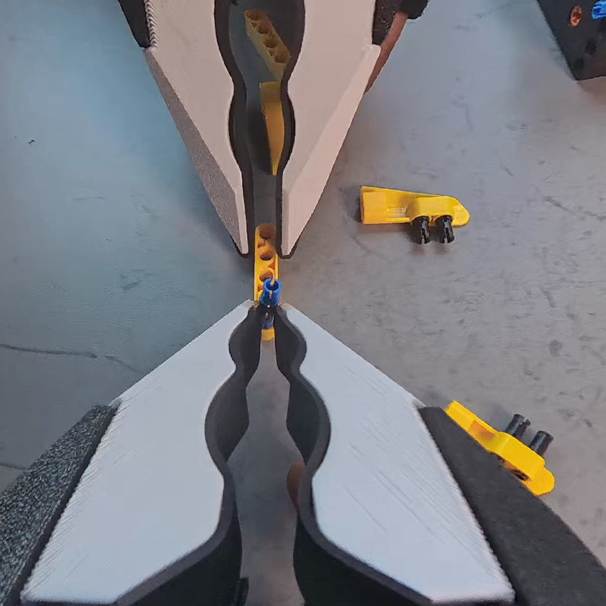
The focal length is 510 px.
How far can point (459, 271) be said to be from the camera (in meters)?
0.181

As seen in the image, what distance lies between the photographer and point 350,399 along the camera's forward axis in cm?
9.7

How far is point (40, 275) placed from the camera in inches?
6.76

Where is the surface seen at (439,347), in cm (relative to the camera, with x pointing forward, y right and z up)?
(17.0, 4.5, -1.6)

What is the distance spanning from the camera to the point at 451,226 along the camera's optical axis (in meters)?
0.187

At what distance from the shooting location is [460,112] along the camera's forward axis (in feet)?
0.686

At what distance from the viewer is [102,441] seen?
0.273ft

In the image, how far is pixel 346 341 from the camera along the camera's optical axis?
0.168 meters

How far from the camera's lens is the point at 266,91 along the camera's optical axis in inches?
7.85

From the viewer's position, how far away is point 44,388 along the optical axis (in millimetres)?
156
